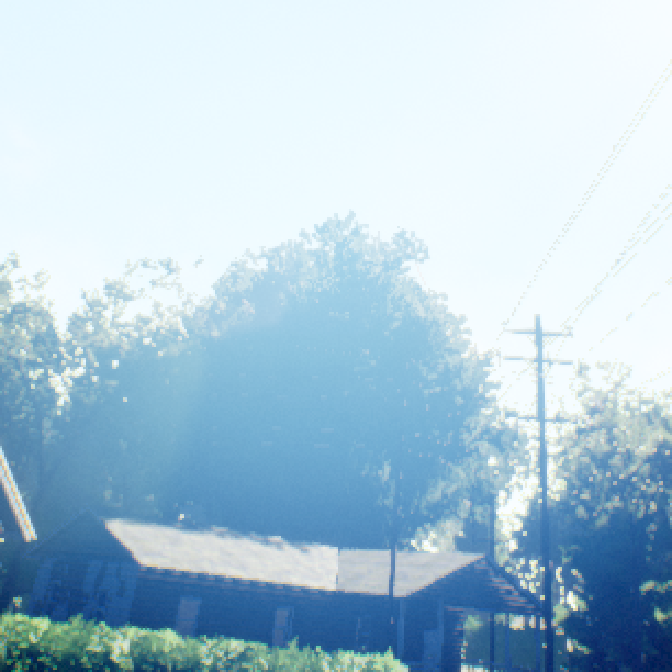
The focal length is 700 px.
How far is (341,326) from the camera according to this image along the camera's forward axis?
51943 millimetres

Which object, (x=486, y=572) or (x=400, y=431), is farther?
(x=486, y=572)

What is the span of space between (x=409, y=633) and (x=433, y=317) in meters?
28.1

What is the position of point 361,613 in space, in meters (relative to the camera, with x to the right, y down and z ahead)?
(1.33, 13.17, 37.83)

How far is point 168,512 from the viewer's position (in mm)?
51093

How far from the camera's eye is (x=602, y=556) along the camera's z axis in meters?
59.9

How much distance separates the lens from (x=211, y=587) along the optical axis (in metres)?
32.6

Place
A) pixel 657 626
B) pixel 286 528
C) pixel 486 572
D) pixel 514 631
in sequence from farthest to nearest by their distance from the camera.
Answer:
pixel 514 631 > pixel 657 626 > pixel 286 528 > pixel 486 572

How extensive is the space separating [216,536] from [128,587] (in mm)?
6600

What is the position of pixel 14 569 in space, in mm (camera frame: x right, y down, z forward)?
(-19333, 13498, 46378)

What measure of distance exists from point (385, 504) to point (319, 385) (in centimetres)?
935

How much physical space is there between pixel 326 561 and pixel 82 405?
4539 centimetres

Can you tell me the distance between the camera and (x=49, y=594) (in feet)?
118

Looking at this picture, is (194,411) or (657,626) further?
(657,626)

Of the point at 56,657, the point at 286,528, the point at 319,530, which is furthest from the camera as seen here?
the point at 319,530

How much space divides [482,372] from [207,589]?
3904 cm

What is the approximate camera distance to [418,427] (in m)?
58.8

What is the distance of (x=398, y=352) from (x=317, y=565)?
2552 cm

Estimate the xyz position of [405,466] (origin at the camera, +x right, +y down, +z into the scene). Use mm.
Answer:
(5683, 9889, 59415)

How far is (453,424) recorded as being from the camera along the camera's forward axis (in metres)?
66.7

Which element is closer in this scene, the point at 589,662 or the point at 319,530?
the point at 319,530

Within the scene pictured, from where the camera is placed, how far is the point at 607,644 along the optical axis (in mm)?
60109

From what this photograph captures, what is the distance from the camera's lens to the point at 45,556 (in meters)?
37.7
